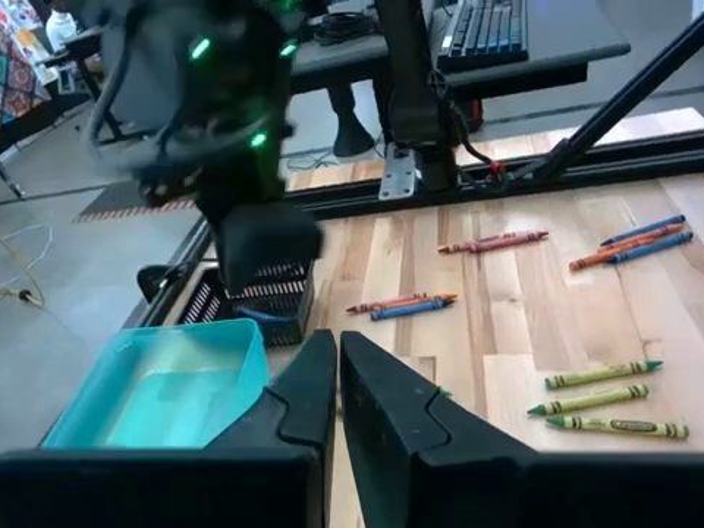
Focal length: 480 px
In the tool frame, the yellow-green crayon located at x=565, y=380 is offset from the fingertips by 22.0cm to the right, 17.2cm down and 25.1cm forward.
